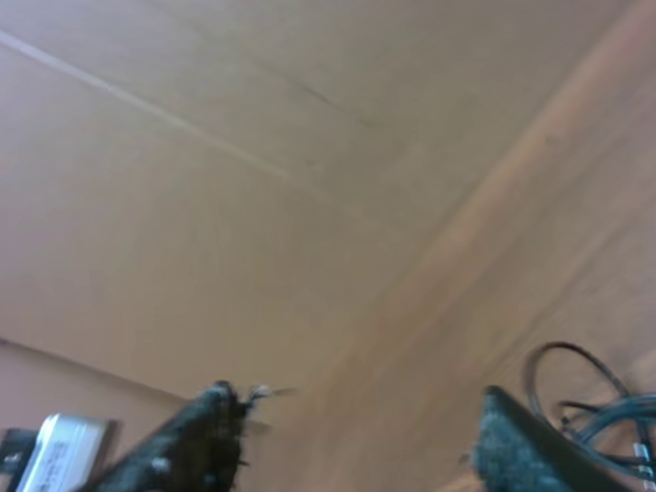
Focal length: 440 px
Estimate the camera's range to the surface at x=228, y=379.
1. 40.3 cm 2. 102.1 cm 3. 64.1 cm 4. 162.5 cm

2.

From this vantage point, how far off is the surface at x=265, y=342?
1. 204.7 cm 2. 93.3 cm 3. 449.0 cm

2.

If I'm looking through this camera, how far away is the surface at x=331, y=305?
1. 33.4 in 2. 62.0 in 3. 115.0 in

1.

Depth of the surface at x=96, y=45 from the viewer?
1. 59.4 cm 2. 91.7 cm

1.

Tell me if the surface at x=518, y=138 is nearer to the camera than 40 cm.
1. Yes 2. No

2.

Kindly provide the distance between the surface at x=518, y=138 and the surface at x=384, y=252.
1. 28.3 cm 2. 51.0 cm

1.

